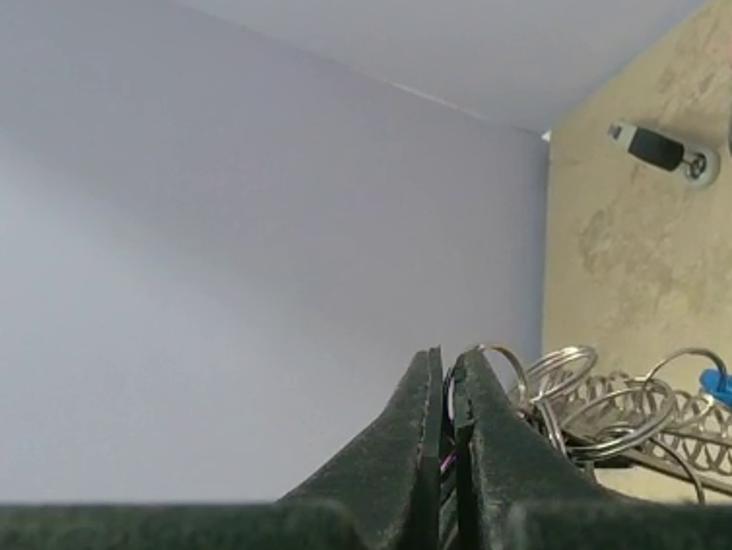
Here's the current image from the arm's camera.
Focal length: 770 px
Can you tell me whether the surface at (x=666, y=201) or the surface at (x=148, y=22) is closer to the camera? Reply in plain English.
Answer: The surface at (x=666, y=201) and the surface at (x=148, y=22) differ in depth, and the closer of them is the surface at (x=666, y=201).
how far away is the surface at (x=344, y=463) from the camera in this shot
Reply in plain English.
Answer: The estimated depth of the surface at (x=344, y=463) from the camera is 9.3 centimeters.
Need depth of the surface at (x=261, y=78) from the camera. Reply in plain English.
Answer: Measured from the camera, the surface at (x=261, y=78) is 88.3 centimeters away.
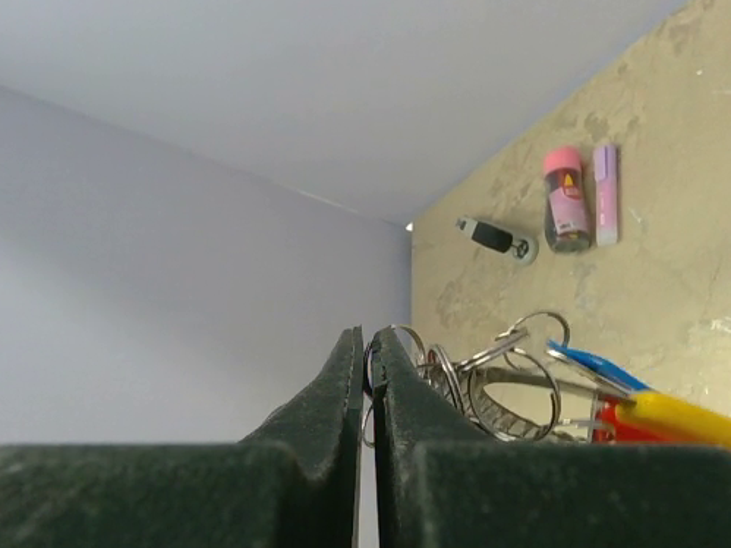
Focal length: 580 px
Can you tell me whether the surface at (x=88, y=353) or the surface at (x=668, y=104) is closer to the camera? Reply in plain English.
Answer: The surface at (x=88, y=353) and the surface at (x=668, y=104) differ in depth, and the closer of them is the surface at (x=668, y=104).
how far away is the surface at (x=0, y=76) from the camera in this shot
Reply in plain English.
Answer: The estimated depth of the surface at (x=0, y=76) from the camera is 78.6 centimeters.
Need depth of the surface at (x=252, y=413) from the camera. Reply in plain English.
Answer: Measured from the camera, the surface at (x=252, y=413) is 79.1 centimeters away.
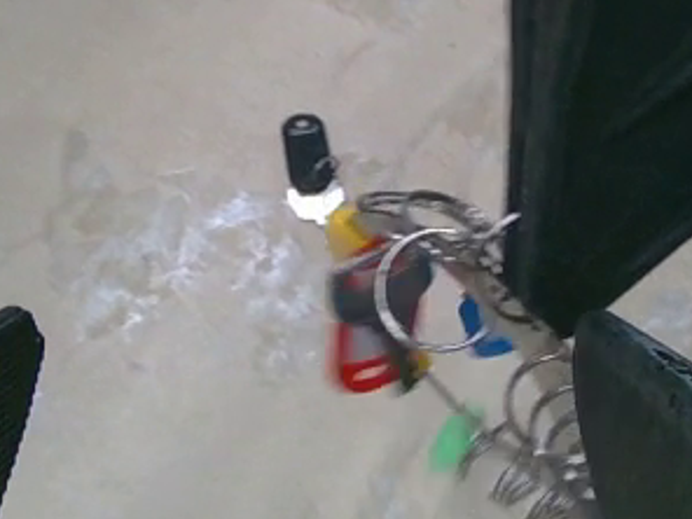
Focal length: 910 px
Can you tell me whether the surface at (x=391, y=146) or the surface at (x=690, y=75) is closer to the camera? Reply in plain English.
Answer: The surface at (x=391, y=146) and the surface at (x=690, y=75) differ in depth, and the closer of them is the surface at (x=690, y=75).
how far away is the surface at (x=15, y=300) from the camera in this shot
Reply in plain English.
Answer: The estimated depth of the surface at (x=15, y=300) from the camera is 41.1 centimeters.
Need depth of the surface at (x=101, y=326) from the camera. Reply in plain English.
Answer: Measured from the camera, the surface at (x=101, y=326) is 40.6 centimeters away.
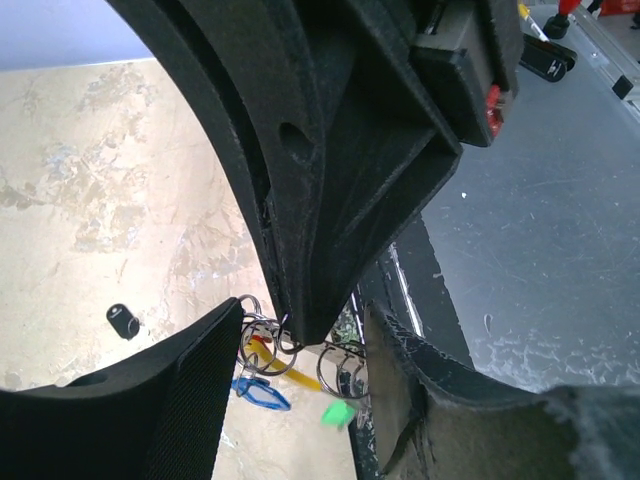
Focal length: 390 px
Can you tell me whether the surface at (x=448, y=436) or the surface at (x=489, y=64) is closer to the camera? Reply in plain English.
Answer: The surface at (x=448, y=436) and the surface at (x=489, y=64) differ in depth, and the closer of them is the surface at (x=448, y=436).
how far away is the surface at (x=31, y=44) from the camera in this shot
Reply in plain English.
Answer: The estimated depth of the surface at (x=31, y=44) from the camera is 67.7 centimeters.
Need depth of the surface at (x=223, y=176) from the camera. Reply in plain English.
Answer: Measured from the camera, the surface at (x=223, y=176) is 54.2 centimeters away.
